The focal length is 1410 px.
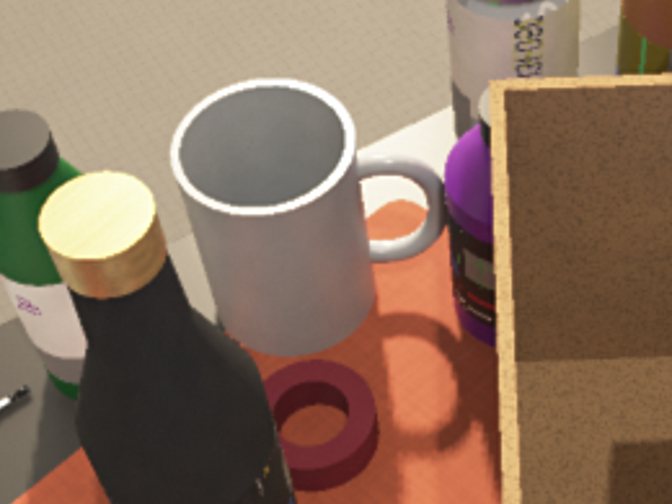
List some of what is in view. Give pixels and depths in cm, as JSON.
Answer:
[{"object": "mug", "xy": [303, 246], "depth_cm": 57.5}]

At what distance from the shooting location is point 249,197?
0.649m

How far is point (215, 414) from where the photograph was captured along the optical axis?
0.433 metres

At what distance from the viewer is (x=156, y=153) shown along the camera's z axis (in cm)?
173.5

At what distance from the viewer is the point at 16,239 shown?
1.801ft
